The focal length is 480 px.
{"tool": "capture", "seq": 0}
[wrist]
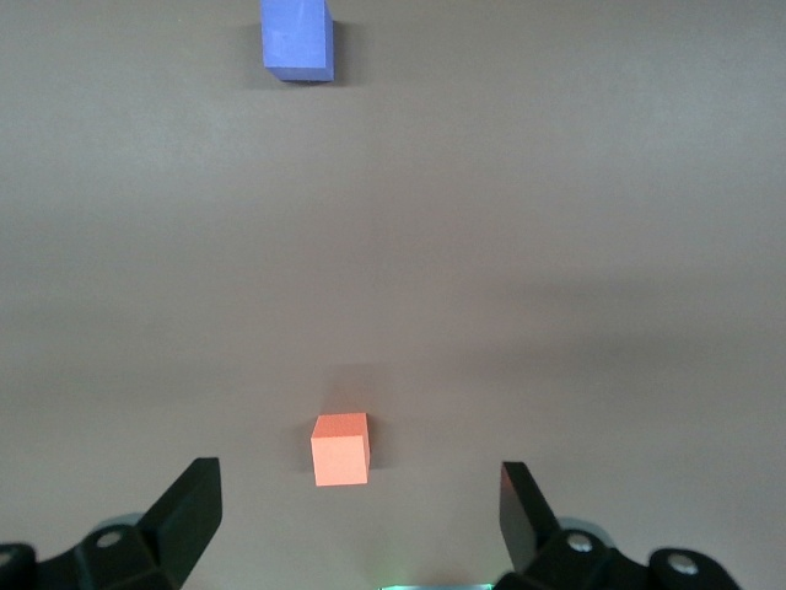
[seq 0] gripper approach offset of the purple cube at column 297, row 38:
31.0 cm
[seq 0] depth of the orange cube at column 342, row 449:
54.6 cm
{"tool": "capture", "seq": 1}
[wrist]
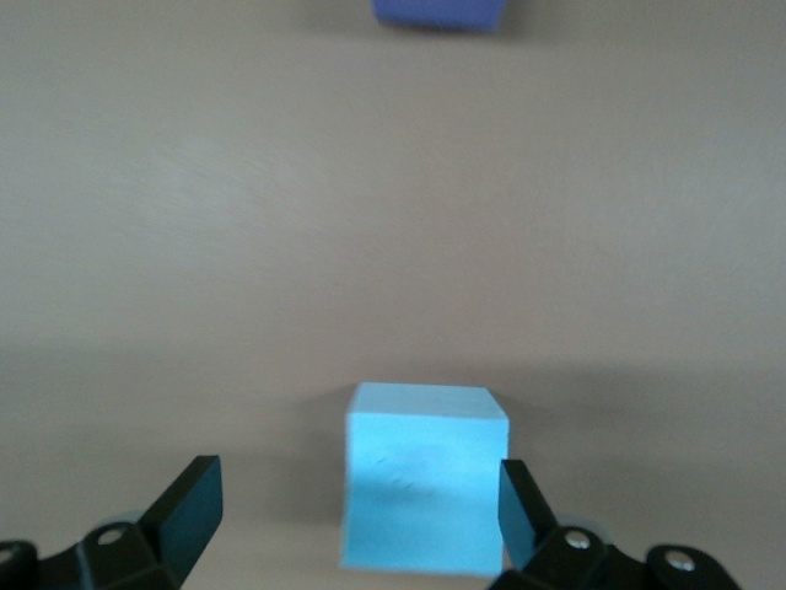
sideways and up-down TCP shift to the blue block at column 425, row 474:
right: 2.1 cm, down: 0.4 cm
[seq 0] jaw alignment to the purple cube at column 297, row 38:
left: 7.9 cm, up: 26.6 cm
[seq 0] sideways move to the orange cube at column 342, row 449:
left: 4.8 cm
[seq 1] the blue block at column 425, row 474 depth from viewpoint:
17.0 cm
